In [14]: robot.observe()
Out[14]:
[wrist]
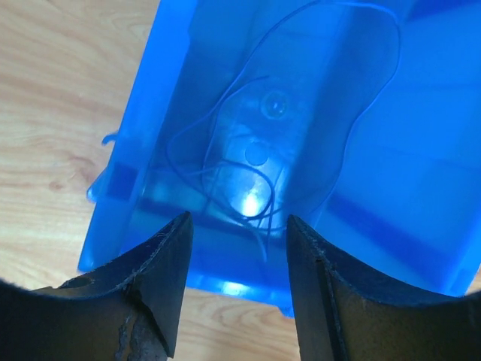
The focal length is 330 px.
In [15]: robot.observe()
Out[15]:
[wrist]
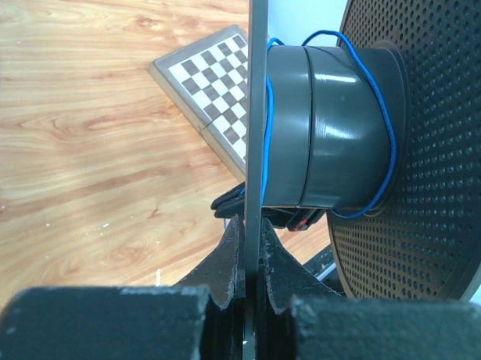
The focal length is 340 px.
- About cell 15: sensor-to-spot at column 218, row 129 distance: 25 in.
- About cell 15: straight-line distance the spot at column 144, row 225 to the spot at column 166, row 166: 4 in.
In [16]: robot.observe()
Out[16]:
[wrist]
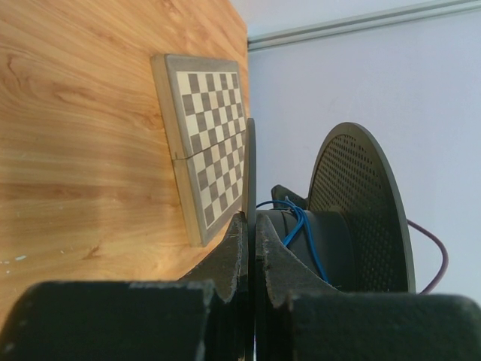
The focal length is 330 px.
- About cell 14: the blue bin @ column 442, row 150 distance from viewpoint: 6 in.
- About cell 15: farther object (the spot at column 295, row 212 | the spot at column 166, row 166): The spot at column 166, row 166.
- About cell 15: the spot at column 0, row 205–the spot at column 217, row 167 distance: 13 in.
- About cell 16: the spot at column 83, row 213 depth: 13 in.
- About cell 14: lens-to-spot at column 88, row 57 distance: 7 in.
